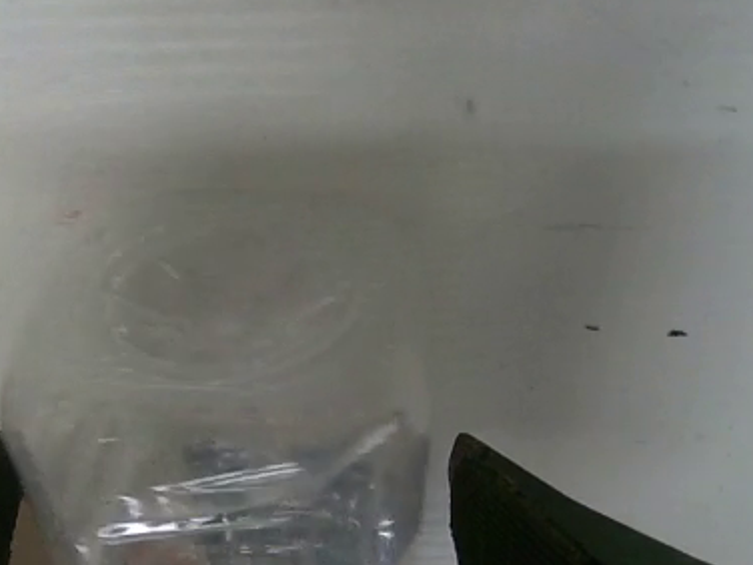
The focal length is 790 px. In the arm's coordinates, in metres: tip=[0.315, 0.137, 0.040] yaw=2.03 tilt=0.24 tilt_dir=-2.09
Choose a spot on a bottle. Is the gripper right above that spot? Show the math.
Bottle: pixel (237, 307)
Going straight down, the gripper lands at: (233, 451)
Gap right in the image ≈ -0.003 m
Gap up in the image ≈ 0.017 m
Image right, in the arm's axes = (cos(yaw), sin(yaw)) = (cos(2.03), sin(2.03)) = (-0.443, 0.896)
Image up, in the arm's axes = (-sin(yaw), cos(yaw)) = (-0.896, -0.443)
Move = gap right * image right + gap up * image up = -0.003 * (-0.443, 0.896) + 0.017 * (-0.896, -0.443) = (-0.014, -0.010) m
New position = tip + move = (0.315, 0.137) + (-0.014, -0.010) = (0.301, 0.127) m
Distance to move = sqrt((-0.014)^2 + (-0.010)^2) = 0.017 m
Lined up (within 0.02 m)? 0.017 < 0.02, so yes
